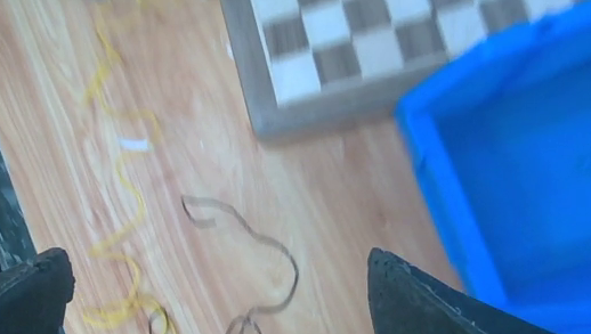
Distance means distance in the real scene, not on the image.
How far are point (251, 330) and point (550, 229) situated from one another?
22.0 cm

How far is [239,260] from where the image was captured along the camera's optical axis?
0.36 meters

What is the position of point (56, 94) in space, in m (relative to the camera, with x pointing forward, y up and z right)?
(0.397, 0.062, -0.202)

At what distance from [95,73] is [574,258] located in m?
0.39

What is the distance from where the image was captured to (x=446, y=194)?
12.30 inches

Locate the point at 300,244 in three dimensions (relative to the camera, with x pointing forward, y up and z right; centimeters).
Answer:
(36.5, -5.8, 0.3)

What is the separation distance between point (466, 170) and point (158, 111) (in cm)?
23.7

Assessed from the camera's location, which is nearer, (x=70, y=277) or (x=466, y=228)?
(x=70, y=277)

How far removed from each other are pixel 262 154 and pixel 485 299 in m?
0.18

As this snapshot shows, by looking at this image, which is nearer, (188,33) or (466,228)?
(466,228)

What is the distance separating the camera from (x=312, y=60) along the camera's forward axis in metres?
0.36

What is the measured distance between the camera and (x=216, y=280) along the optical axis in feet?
1.19

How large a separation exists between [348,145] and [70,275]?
0.868 ft

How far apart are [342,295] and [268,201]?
88 mm

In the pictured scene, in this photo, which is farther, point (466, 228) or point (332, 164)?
point (332, 164)

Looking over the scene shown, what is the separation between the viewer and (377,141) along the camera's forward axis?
0.38 metres

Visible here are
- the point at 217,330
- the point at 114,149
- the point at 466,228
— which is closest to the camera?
the point at 466,228

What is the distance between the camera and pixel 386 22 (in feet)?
1.21

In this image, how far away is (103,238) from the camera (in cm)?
37.2

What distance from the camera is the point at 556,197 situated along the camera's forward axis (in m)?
0.36

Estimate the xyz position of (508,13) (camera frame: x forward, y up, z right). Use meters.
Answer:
(0.364, 0.105, 0.144)

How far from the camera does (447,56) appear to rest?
36.0cm

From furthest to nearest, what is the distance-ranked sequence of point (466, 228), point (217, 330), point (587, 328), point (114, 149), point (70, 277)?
point (114, 149), point (217, 330), point (466, 228), point (587, 328), point (70, 277)
